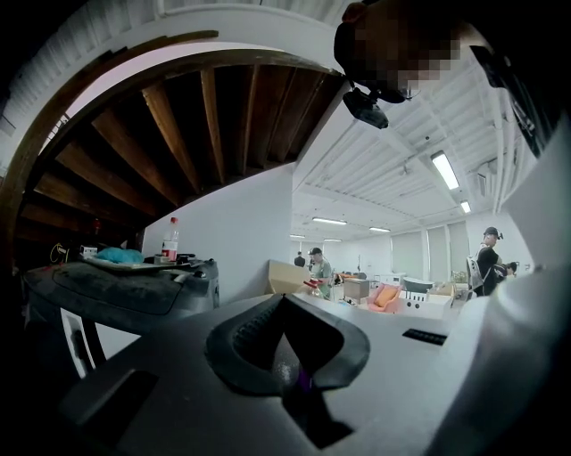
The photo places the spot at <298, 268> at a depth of 1.6 metres.
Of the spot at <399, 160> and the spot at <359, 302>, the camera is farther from the spot at <359, 302>.
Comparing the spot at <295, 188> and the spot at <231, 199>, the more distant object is the spot at <295, 188>.
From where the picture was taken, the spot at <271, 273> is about 1.4 metres away.
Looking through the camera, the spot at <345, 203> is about 3.0 metres away.
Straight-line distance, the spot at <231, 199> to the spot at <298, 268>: 1.1 metres.
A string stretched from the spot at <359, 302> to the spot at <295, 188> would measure 3.9 metres.
